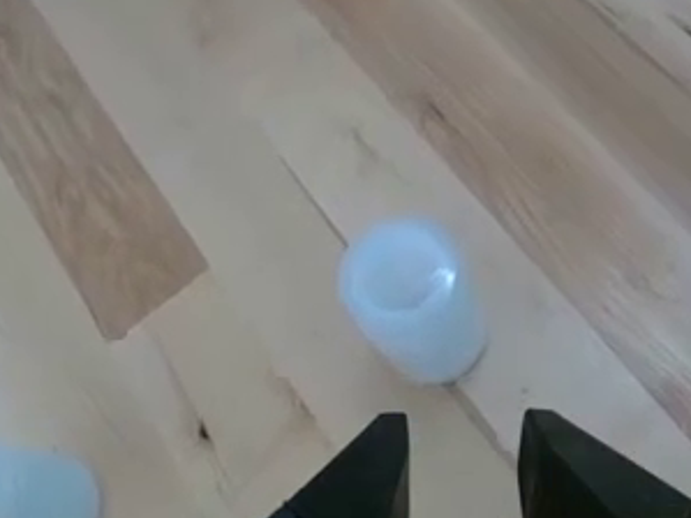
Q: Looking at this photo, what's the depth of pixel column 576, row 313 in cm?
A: Around 23.6 cm
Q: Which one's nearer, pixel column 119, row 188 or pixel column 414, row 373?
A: Pixel column 414, row 373
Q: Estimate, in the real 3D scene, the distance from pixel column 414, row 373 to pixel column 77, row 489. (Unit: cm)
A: Around 11.7 cm
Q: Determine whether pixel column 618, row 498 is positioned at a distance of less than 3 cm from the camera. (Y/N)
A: N
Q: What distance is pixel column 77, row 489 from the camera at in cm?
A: Around 24.5 cm
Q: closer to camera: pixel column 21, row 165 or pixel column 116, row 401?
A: Pixel column 116, row 401
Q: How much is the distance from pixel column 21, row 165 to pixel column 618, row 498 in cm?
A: Around 29.8 cm
